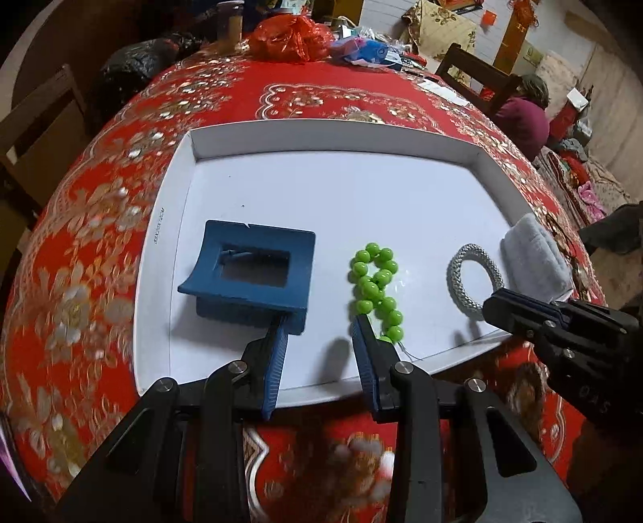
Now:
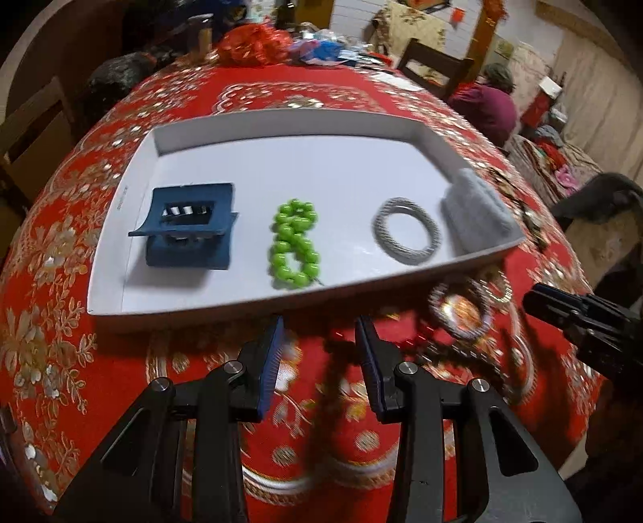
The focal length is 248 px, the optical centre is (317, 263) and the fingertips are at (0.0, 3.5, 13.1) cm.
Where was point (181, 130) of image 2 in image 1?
[222, 135]
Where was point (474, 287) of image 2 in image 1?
[535, 370]
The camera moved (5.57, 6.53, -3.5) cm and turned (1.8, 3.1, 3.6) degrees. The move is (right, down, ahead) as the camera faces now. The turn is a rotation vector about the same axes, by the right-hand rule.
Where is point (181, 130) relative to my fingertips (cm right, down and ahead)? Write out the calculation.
Same point in image 1: (222, 135)
Lens distortion: too large to triangulate
Depth by eye ≈ 21.2 cm
Right of the camera ≈ -14.9 cm
Down from the camera ≈ -14.6 cm
Offset = (right, down, depth) - fingertips = (-14.9, -14.6, 21.2) - (0.0, 3.5, 13.1) = (-14.9, -18.1, 8.1) cm
If I closed now, would that point be between the fingertips? no
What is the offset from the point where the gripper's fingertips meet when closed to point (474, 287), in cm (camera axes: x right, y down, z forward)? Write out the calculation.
Same point in image 1: (535, 370)
Lens distortion: too large to triangulate
Depth by eye ≈ 16.4 cm
Right of the camera ≈ 12.1 cm
Down from the camera ≈ 1.9 cm
Offset = (right, down, depth) - fingertips = (12.1, 1.9, 16.4) - (0.0, 3.5, 13.1) = (12.1, -1.6, 3.3) cm
If I closed now, would that point be between the fingertips? no
